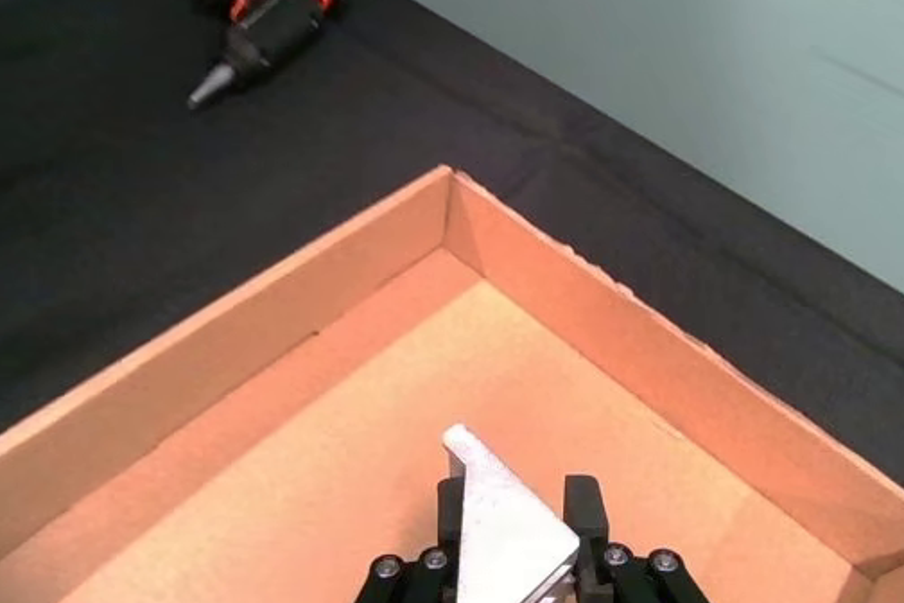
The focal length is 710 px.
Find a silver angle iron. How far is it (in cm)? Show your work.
Position in the image: (499, 528)
Edges: (460, 544), (576, 555)
Size in the image = sqrt((576 - 460)^2 + (555 - 544)^2) = 117 px
Real size: about 2.2 cm
Distance = focal length * real size / size in the image = 710 * 2.2 / 117 = 13.4 cm
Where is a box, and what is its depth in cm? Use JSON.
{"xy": [252, 345], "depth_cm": 22.8}
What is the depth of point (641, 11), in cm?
61.9
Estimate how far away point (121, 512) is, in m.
0.203
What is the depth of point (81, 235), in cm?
26.9
